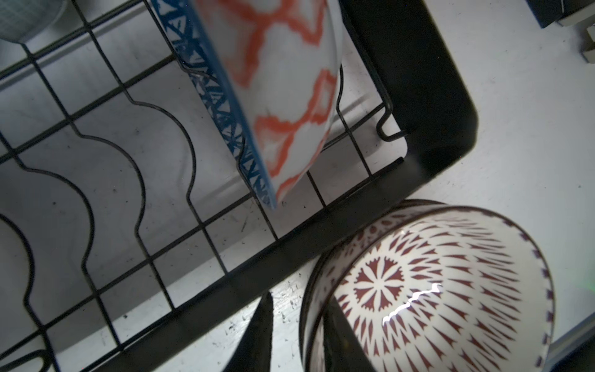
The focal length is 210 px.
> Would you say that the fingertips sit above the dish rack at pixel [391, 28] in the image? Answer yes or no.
no
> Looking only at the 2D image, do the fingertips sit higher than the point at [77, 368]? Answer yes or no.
yes
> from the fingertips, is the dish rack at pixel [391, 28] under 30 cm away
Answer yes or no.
yes
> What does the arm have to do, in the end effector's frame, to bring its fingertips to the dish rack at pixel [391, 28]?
right by 5.1 cm; up by 10.5 cm; forward by 6.8 cm
